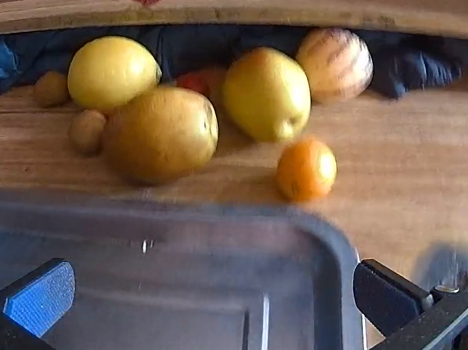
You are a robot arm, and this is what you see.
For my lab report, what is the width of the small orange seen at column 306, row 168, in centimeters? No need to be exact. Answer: 3 cm
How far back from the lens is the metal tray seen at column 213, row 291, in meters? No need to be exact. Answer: 0.21 m
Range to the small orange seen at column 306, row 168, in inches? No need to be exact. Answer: 9 in
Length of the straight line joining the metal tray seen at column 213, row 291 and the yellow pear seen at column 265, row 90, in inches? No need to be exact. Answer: 5 in
